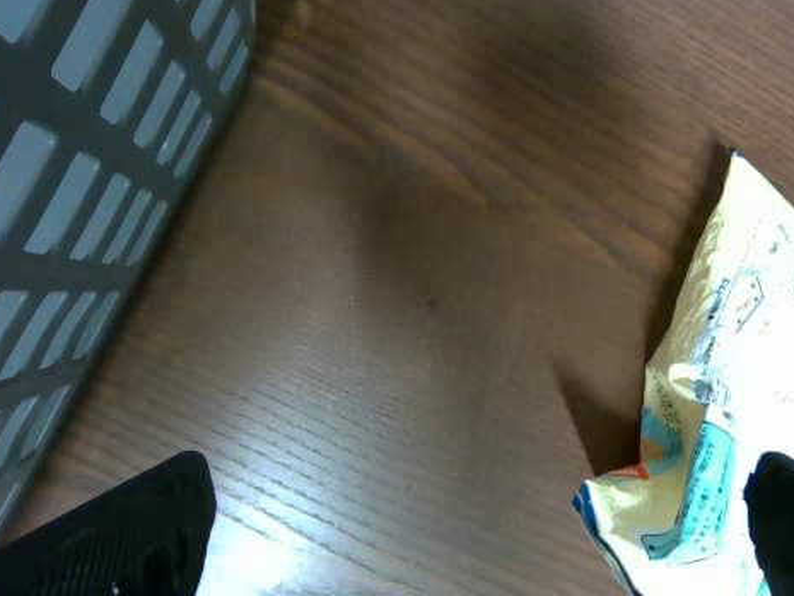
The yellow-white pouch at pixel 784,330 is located 208 millimeters from the end effector's fingertips.
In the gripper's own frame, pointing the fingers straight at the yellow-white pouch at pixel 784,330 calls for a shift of 139 millimeters right and 54 millimeters down.
